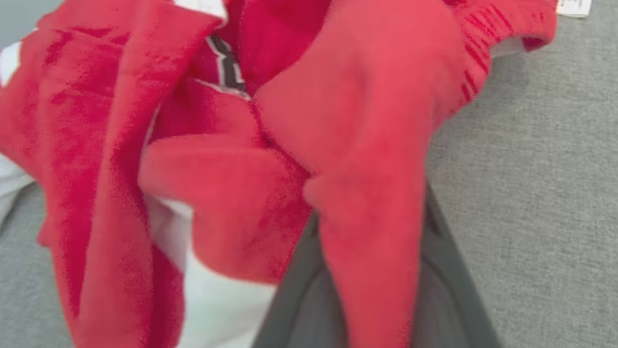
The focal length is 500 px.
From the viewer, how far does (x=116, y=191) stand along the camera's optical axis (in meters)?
0.140

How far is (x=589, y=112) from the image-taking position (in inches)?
8.08

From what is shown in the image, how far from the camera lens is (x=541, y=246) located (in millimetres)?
183

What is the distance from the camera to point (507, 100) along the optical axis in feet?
0.706

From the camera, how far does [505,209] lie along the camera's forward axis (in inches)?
7.58

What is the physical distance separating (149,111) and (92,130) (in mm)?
31

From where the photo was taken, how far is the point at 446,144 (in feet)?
0.692

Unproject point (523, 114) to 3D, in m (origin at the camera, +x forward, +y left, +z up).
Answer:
(0.211, -0.096, 0.027)

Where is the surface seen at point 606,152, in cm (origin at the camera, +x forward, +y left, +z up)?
(19.5, -12.5, 0.9)

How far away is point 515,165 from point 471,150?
19 millimetres

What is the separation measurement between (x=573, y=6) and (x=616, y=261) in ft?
0.442

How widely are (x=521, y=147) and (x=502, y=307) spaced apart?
0.069 meters

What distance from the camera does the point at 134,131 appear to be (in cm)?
14.1

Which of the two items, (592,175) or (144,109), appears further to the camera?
(592,175)

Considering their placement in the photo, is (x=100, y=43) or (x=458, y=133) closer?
(x=100, y=43)

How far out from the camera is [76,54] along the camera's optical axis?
0.167 meters
